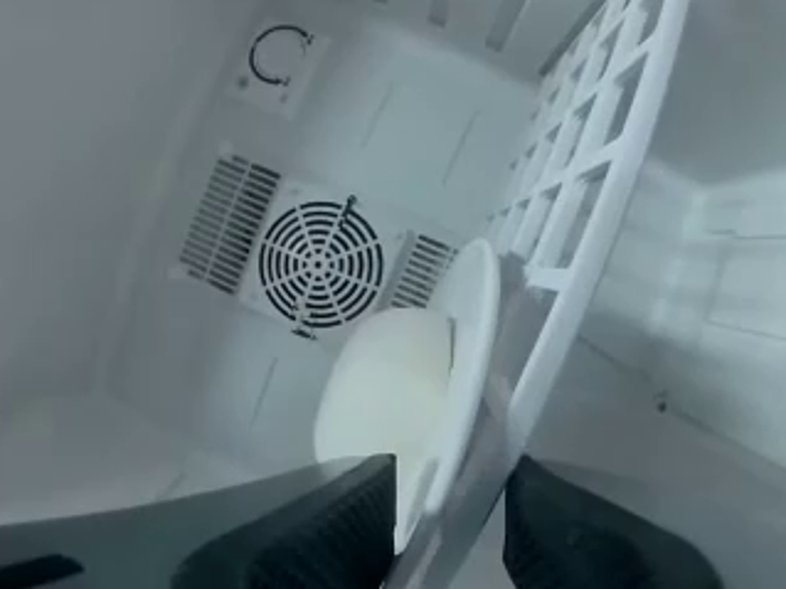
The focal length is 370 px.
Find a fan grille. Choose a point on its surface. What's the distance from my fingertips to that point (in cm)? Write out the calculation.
Where the fingertips would meet: at (420, 452), depth: about 10.7 cm
Fan grille: at (314, 259), depth: about 23.4 cm
Ahead = object depth - fingertip depth = 23.4 - 10.7 = 12.7 cm
Right of the fingertips: about -7.6 cm
Down from the fingertips: about -6.4 cm
Total distance = sqrt(ahead^2 + right^2 + down^2) = sqrt(12.7^2 + (-7.6)^2 + (-6.4)^2) = 16.1 cm
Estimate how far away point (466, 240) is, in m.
0.251
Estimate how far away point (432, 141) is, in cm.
24.5
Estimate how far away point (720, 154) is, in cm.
22.0
